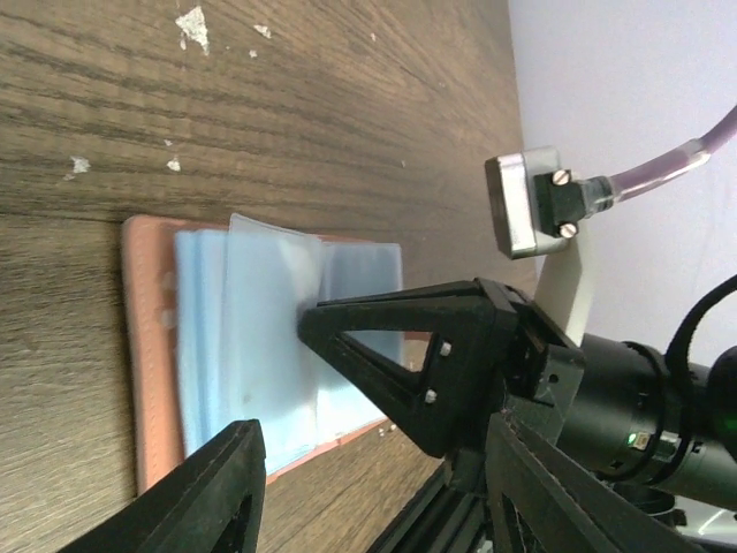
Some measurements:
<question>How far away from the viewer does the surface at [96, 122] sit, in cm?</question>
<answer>13.9 centimeters</answer>
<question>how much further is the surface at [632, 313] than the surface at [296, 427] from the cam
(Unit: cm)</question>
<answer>49.0 centimeters</answer>
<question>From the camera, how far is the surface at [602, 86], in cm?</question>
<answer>67.7 centimeters</answer>
